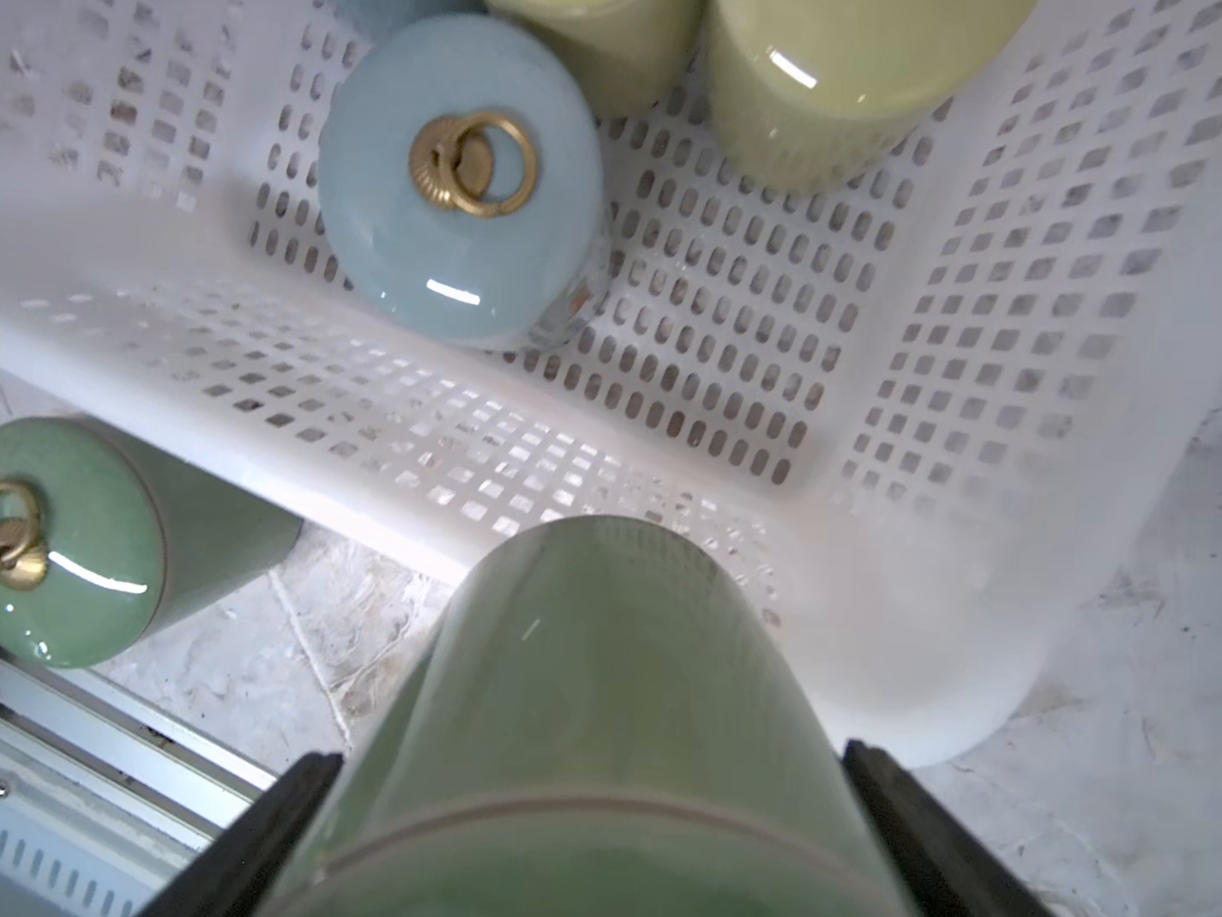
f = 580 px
Width across the pale blue canister seen at 462,153, please.
Answer:
0.077 meters.
Using depth, how far is the yellow canister seen at 851,28 from the pale blue canister seen at 462,153?
Answer:
0.097 meters.
